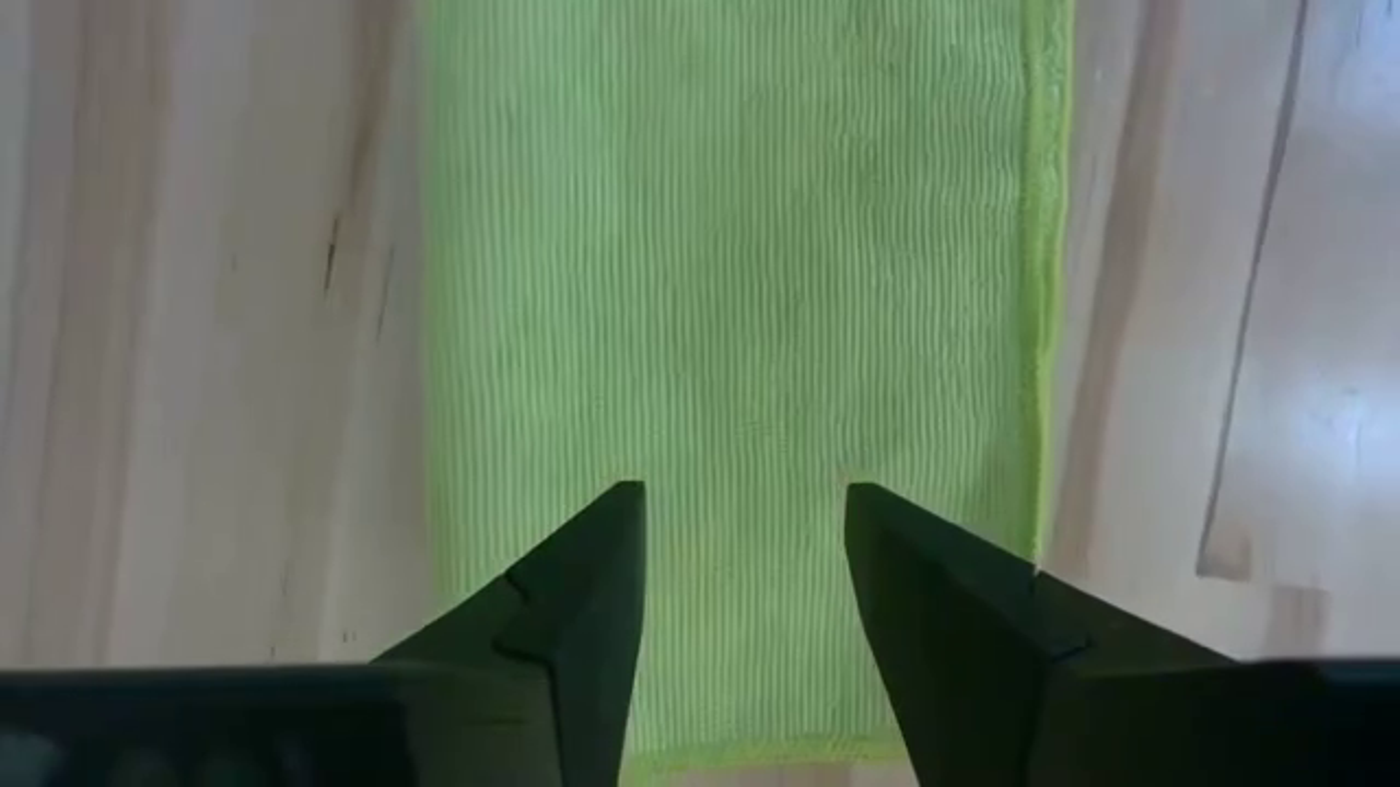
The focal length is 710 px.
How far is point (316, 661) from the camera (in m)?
0.16
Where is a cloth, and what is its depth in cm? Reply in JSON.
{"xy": [744, 263], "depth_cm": 17.1}
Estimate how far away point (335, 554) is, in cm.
16.3
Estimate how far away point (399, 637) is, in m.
0.17
